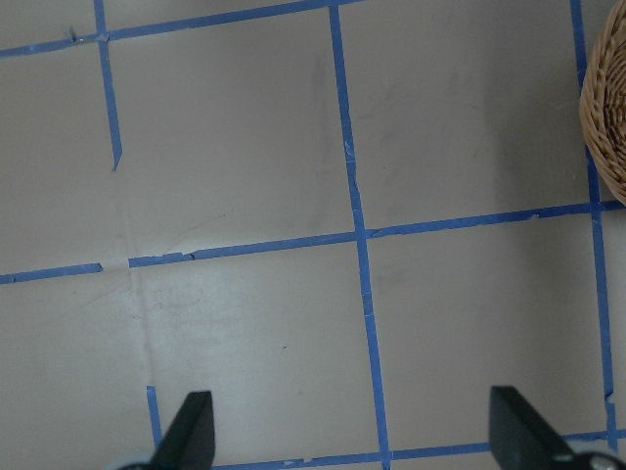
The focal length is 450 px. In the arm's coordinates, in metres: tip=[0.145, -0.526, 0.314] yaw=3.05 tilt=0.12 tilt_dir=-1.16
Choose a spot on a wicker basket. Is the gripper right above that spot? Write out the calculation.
Wicker basket: pixel (604, 151)
Spot straight below the gripper: (346, 289)
Gap right in the image ~ 0.223 m
Gap up in the image ~ 0.122 m
Image right, in the arm's axes = (cos(yaw), sin(yaw)) = (cos(3.05), sin(3.05)) = (-0.996, 0.091)
Image up, in the arm's axes = (-sin(yaw), cos(yaw)) = (-0.091, -0.996)
Move = gap right * image right + gap up * image up = 0.223 * (-0.996, 0.091) + 0.122 * (-0.091, -0.996) = (-0.233, -0.101) m
Goal = tip + move = (0.145, -0.526) + (-0.233, -0.101) = (-0.088, -0.627) m
Distance to move = sqrt((-0.233)**2 + (-0.101)**2) = 0.254 m
Lined up (within 0.02 m)? 0.254 >= 0.02, so no
